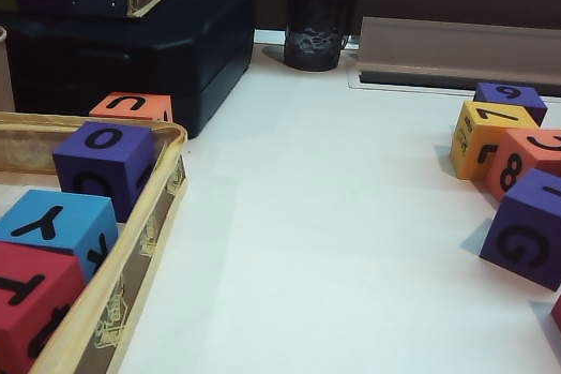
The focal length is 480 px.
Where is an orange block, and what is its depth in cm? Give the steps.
Position in the image: (122, 105)
Edge pixels: (99, 103), (170, 108)
Apparent size = √((170 - 99)² + (108 - 103)²) = 71 px
Physical size ≈ 5.7 cm
Depth = focal length · physical size / apparent size = 480 · 5.7 / 71 = 38.5 cm
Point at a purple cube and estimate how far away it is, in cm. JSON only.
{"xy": [536, 235], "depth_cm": 30.2}
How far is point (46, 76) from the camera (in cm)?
42.9
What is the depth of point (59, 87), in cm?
43.3
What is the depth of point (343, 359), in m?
0.261
